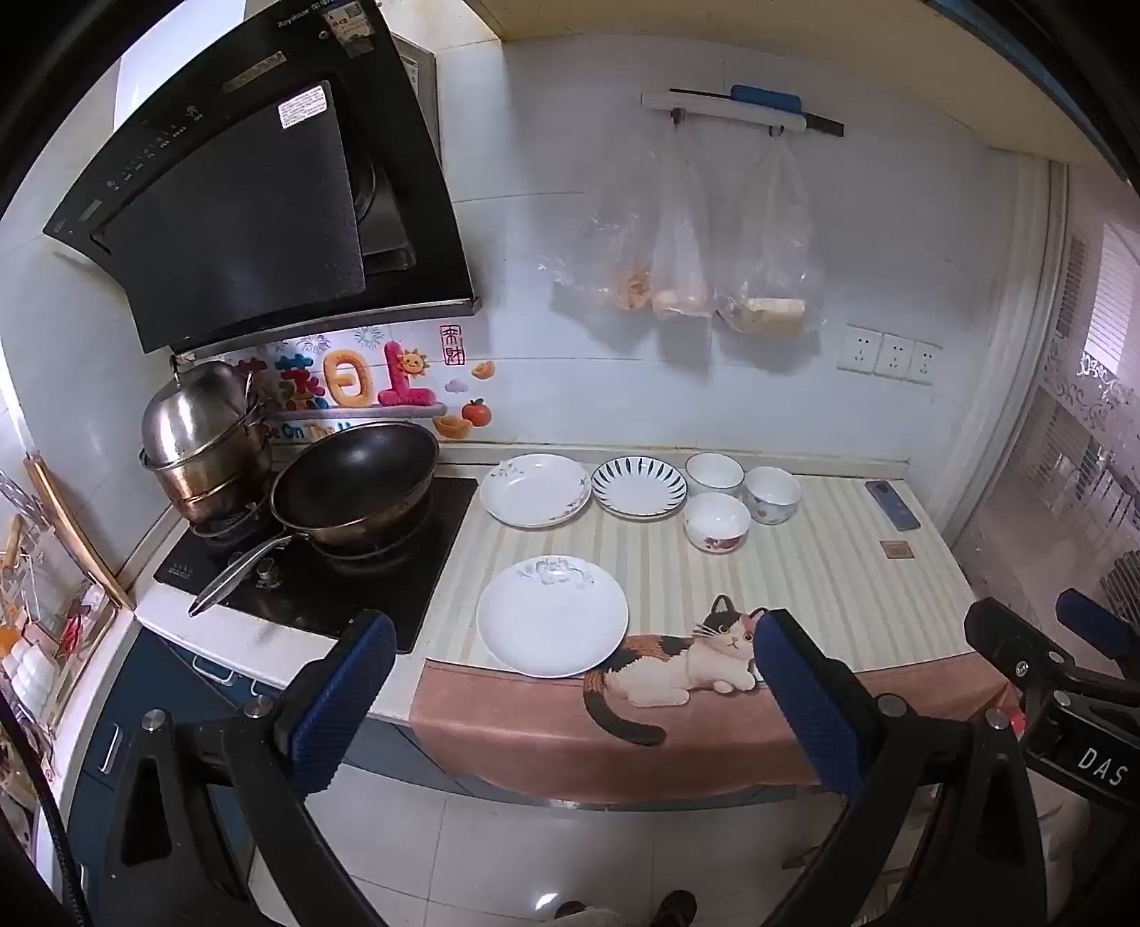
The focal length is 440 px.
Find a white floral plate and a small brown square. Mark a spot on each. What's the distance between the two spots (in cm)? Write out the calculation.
White floral plate: pixel (552, 616), depth ≈ 62.0 cm
Small brown square: pixel (896, 548), depth ≈ 68.9 cm
Difference across the image ≈ 67.8 cm
Depth difference = 68.9 − 62.0 = 6.9 cm
Distance = √(difference across the image² + depth difference²) = √(67.8² + 6.9²) = 68.2 cm
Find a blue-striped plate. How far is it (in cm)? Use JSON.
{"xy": [631, 487], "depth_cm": 85.4}
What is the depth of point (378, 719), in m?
0.50
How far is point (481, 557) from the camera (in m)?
0.72
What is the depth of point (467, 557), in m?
0.72
